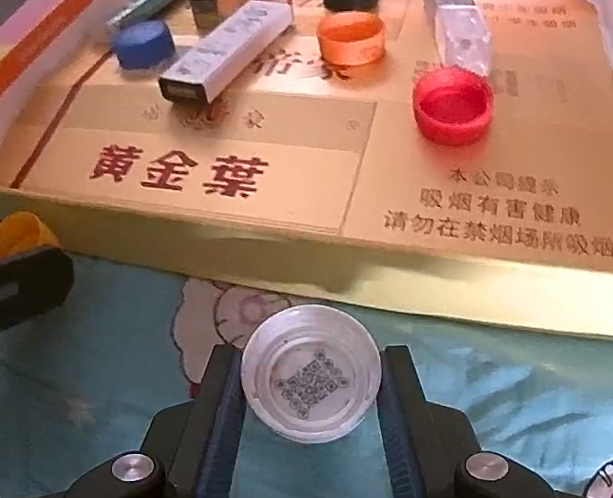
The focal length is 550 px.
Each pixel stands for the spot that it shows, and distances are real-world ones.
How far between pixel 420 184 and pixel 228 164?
0.07 meters

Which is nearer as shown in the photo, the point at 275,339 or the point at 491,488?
the point at 491,488

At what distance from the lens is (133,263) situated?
185 mm

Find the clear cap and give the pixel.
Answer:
[310,385]

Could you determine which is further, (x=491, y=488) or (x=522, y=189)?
(x=522, y=189)

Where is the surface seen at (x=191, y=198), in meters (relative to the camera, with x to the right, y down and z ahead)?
(-0.043, -0.018, 0.202)

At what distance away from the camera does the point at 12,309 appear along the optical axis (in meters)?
0.13

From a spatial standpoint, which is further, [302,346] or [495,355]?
[495,355]

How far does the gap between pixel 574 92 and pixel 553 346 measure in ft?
0.39

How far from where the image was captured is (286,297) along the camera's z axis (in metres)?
0.17

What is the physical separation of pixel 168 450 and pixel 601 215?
6.17 inches

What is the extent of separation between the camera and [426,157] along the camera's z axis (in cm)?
19.6

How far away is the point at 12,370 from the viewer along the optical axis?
0.17 m

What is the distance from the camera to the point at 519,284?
134mm

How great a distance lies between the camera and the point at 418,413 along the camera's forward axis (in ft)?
0.31

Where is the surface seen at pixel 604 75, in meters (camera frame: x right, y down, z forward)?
(0.133, -0.076, 0.212)

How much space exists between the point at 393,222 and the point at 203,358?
0.07 m

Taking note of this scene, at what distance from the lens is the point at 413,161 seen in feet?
0.64
